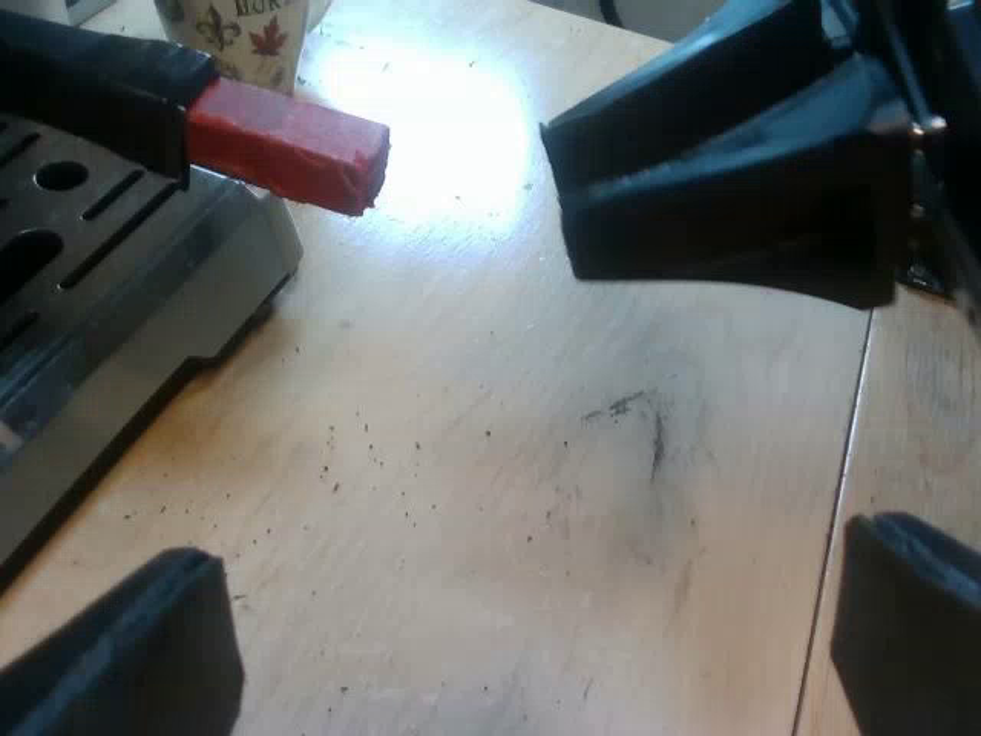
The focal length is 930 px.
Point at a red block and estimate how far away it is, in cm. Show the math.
Position in the image: (314, 154)
Edges: (187, 117), (383, 175)
Apparent size = sqrt((383 - 187)**2 + (175 - 117)**2) = 204 px
Real size ~ 4.7 cm
Depth = focal length * real size / apparent size = 930 * 4.7 / 204 = 21.4 cm
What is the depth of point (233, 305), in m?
0.362
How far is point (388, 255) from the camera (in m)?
0.432
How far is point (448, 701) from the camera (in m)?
0.295
